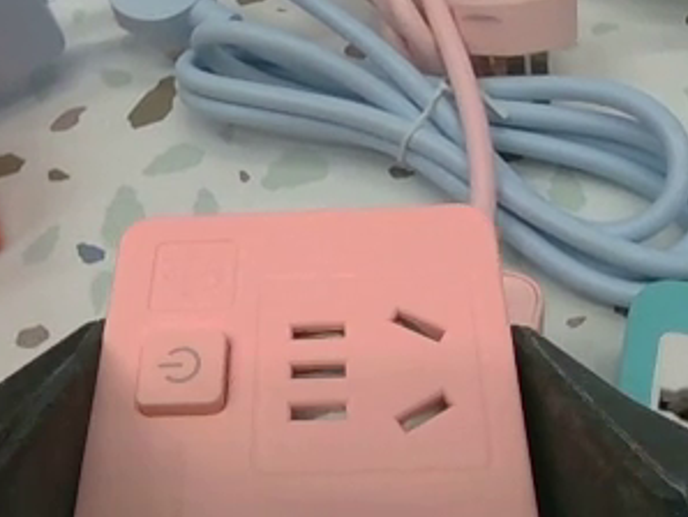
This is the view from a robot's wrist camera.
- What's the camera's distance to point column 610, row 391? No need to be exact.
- 114 millimeters
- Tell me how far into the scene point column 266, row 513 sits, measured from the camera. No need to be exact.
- 113 millimeters
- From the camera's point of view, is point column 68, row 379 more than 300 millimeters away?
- No
